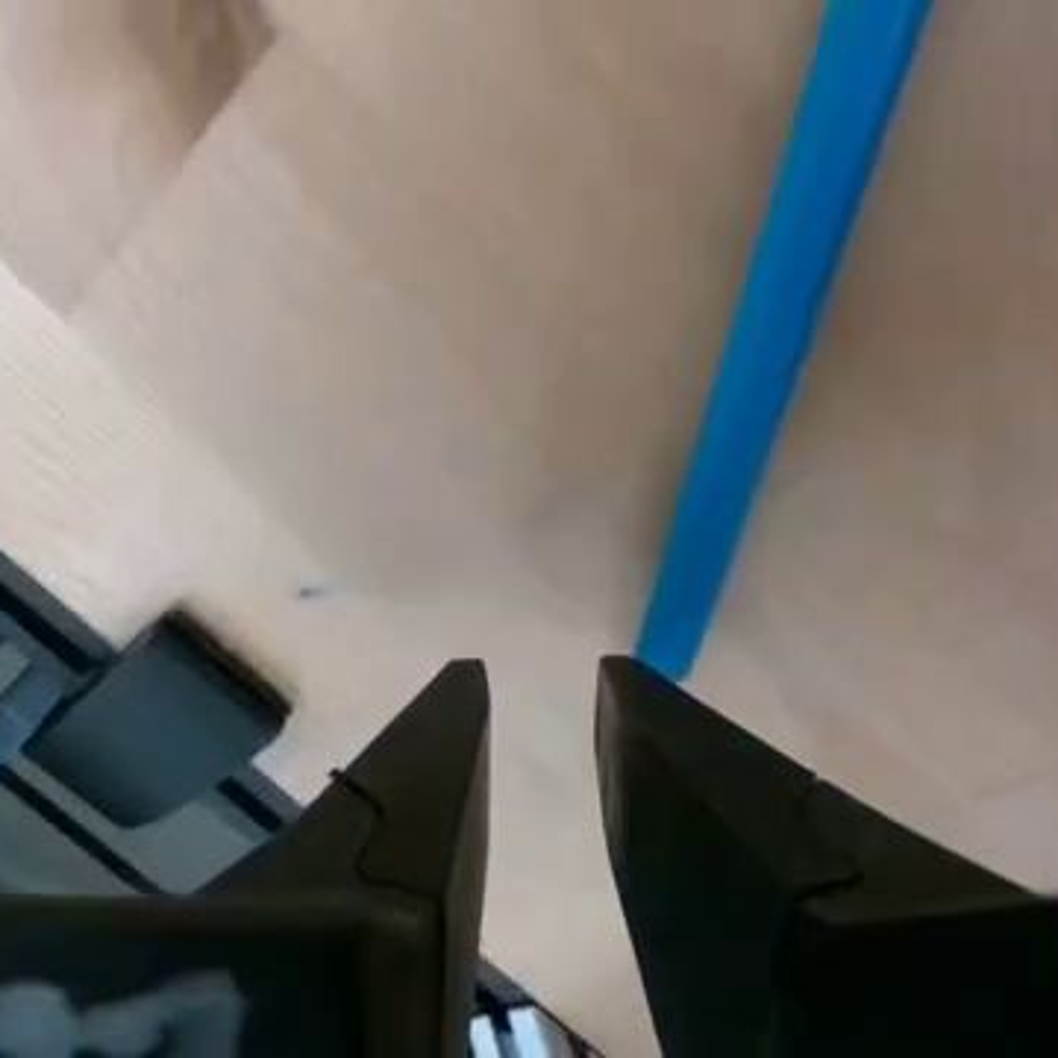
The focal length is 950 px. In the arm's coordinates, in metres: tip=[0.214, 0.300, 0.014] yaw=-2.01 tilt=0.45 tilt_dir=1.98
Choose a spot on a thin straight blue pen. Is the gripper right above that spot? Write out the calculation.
Thin straight blue pen: pixel (706, 533)
Spot straight below the gripper: (567, 601)
Offset right in the picture: about 0.016 m
Offset up in the picture: about 0.016 m
Picture right, in the arm's axes = (cos(yaw), sin(yaw)) = (cos(-2.01), sin(-2.01)) = (-0.425, -0.905)
Picture up, in the arm's axes = (-sin(yaw), cos(yaw)) = (0.905, -0.425)
Move = offset right * picture right + offset up * picture up = 0.016 * (-0.425, -0.905) + 0.016 * (0.905, -0.425) = (0.008, -0.021) m
Target = tip + move = (0.214, 0.300) + (0.008, -0.021) = (0.222, 0.279) m
Length of the move = sqrt(0.008^2 + (-0.021)^2) = 0.022 m
Lined up (within 0.02 m)? 0.022 >= 0.02, so no
